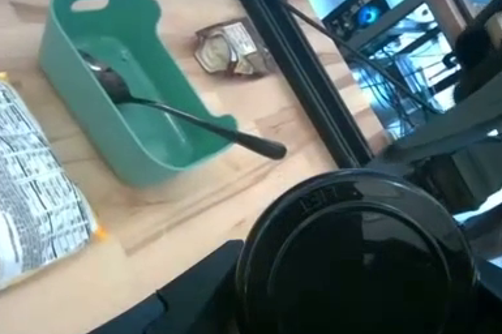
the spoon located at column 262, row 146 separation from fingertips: 250 mm.
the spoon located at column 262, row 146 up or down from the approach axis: Down.
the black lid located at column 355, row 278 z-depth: 77 mm.
